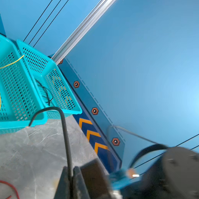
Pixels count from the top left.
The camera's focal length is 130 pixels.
Prompt: Where along the depth axis is the spot at (49, 156), counting from the camera in inches? Reply in plain English.
Response: It's about 16.1 inches away.

Prompt: How far away from the viewer does the spot at (175, 143) sit in inches? Reply in plain English.
Response: Approximately 26.9 inches.

Prompt: I want to know how far the spot at (198, 37) is from the camera. Answer in inches. Reply in plain English.
Response: I'd estimate 25.9 inches.

Prompt: how far away is the spot at (177, 67) from the spot at (18, 56)
Answer in inches. Reply in plain English.
Response: The distance is about 26.8 inches.

Prompt: Are the camera and the spot at (177, 67) separated by more than 20 inches?
Response: yes

Prompt: Find the depth of the spot at (24, 114). Answer in inches. Reply in plain English.
Response: The depth is 14.7 inches.

Prompt: Would you say the spot at (2, 60) sits under 9 inches away from the camera?
Response: no

Prompt: Let me know the depth of the spot at (18, 56). Answer in inches. Reply in plain English.
Response: Around 16.3 inches.

